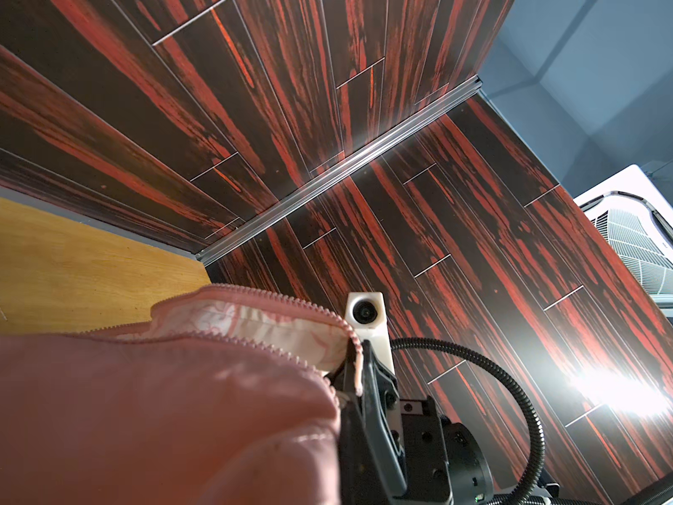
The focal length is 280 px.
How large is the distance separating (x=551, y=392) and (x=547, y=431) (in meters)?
0.083

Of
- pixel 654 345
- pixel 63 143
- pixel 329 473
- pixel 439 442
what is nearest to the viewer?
pixel 329 473

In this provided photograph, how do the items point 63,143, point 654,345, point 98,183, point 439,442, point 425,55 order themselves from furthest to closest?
point 654,345, point 425,55, point 98,183, point 63,143, point 439,442

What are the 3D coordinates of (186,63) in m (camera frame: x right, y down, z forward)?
(-0.197, -0.230, 0.373)

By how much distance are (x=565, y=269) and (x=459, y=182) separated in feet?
1.079

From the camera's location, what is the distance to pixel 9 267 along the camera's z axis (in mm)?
324

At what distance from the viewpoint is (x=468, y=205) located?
2.544 feet

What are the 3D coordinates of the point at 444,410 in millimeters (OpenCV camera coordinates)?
(265, 361, 691)

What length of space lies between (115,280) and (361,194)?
0.603 meters

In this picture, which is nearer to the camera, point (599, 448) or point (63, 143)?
point (63, 143)

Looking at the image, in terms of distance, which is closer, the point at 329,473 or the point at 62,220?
the point at 329,473

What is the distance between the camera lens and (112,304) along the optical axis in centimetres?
42.9

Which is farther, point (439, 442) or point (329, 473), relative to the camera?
point (439, 442)

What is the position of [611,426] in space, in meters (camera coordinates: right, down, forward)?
(0.631, 0.374, 0.649)

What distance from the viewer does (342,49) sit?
19.22 inches

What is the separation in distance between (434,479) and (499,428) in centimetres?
66.9

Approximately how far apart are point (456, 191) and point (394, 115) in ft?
0.839

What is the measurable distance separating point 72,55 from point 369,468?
0.454 meters

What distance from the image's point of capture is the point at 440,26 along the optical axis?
1.872 feet

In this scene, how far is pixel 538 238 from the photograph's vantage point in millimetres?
737

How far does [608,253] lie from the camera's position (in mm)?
712

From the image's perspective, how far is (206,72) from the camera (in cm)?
39.6

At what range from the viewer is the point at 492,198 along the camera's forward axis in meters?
0.771
